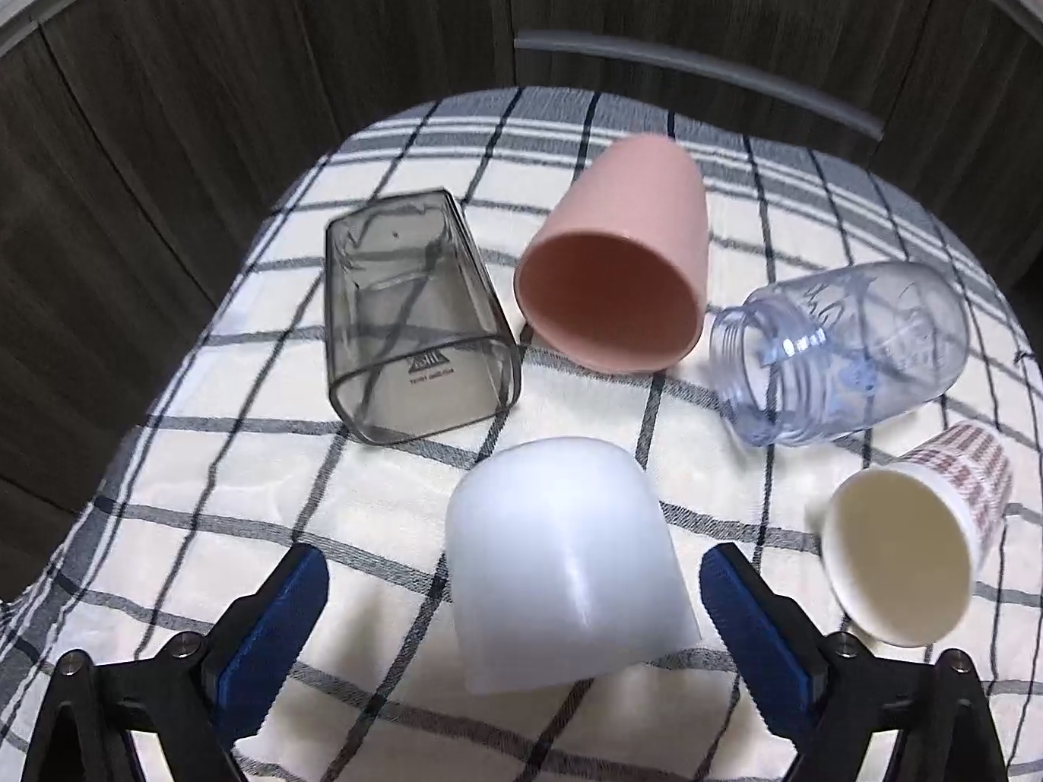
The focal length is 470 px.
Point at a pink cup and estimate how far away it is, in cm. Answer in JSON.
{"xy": [617, 266], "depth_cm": 17.7}
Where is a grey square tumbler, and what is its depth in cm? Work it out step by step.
Position in the image: (412, 320)
Opposite edges: (324, 340), (494, 291)
Size in the image = sqrt((494 - 324)**2 + (340 - 291)**2) = 177 px
True size ~ 6.0 cm
Depth = focal length * true size / size in the image = 470 * 6.0 / 177 = 15.9 cm
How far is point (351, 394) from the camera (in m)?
0.148
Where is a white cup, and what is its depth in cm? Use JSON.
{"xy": [568, 558], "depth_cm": 10.3}
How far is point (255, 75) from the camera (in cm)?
50.6
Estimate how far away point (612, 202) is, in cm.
14.8
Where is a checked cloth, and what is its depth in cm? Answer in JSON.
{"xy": [595, 774], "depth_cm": 12.4}
